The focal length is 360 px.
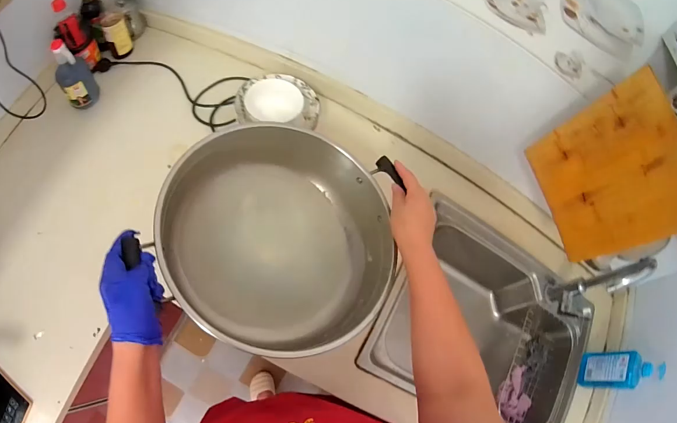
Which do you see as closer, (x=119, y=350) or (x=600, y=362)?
(x=119, y=350)

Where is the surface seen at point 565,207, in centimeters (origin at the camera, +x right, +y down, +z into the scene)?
(41.7, -1.7, 56.1)

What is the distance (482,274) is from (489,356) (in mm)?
272

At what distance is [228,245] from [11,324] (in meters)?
0.551

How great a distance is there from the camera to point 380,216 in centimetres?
55.6

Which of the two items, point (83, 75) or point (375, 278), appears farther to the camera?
point (83, 75)

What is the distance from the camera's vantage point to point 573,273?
820 millimetres

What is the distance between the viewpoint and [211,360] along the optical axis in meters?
1.209

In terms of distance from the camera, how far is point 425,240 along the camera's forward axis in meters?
0.476

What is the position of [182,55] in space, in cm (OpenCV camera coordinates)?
(-38.5, -41.5, 80.2)

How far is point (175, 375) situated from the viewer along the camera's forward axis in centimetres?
117.5

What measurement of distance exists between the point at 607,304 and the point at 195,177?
45.97 inches

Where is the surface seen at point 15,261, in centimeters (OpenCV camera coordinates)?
(-70.5, 9.6, 54.6)

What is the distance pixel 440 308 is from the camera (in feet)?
1.356

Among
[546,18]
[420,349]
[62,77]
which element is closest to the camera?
[420,349]

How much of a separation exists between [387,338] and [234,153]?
1.548 feet

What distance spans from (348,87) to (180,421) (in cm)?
126.3

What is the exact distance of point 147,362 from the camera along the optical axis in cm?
30.8

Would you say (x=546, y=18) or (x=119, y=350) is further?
(x=546, y=18)

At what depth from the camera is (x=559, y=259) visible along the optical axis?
2.687 feet

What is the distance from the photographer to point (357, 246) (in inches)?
24.17

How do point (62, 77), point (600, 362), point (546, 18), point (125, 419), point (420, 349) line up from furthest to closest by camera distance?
1. point (600, 362)
2. point (62, 77)
3. point (546, 18)
4. point (420, 349)
5. point (125, 419)

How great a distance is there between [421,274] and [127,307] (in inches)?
13.61
